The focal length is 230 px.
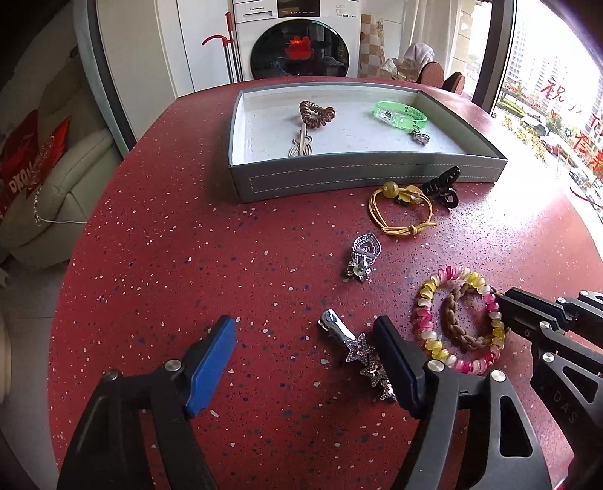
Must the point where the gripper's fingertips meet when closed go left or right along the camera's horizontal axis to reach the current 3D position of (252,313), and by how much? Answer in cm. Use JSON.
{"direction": "left", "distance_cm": 3.0}

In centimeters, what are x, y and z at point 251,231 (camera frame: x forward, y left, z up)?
(16.2, 3.7, 1.9)

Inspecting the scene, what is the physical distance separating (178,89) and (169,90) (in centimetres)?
5.7

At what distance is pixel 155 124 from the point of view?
0.31 metres

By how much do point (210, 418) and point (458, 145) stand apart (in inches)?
14.75

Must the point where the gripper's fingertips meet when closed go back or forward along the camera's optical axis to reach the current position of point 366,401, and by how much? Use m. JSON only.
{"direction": "back", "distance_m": 0.030}

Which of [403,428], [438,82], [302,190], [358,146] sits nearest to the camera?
[403,428]

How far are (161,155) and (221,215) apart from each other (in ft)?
0.57

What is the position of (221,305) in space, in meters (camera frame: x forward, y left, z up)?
(0.133, 0.050, -0.029)

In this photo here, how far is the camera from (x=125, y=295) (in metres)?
0.14

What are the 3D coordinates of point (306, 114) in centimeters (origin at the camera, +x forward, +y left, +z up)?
(23.2, -0.3, 16.5)

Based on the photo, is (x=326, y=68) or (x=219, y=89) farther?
(x=326, y=68)

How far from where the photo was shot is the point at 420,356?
0.08m

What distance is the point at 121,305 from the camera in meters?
0.13

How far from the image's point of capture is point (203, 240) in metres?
0.16

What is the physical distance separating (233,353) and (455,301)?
139mm

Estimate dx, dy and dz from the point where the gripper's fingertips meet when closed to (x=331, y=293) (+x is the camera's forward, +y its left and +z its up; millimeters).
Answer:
(5, -17, 14)

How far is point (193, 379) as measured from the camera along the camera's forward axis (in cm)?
6.6

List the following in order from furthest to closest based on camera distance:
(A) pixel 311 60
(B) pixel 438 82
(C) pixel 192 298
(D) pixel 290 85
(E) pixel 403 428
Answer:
1. (A) pixel 311 60
2. (B) pixel 438 82
3. (D) pixel 290 85
4. (C) pixel 192 298
5. (E) pixel 403 428

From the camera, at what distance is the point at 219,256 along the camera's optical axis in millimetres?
152

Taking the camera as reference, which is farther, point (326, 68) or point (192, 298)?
point (326, 68)

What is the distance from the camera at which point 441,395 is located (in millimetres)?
55

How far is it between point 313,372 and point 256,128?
0.26 m

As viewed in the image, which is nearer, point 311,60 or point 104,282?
point 104,282

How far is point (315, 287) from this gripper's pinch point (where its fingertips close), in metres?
0.02

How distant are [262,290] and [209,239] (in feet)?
0.19

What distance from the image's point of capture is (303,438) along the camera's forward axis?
91mm
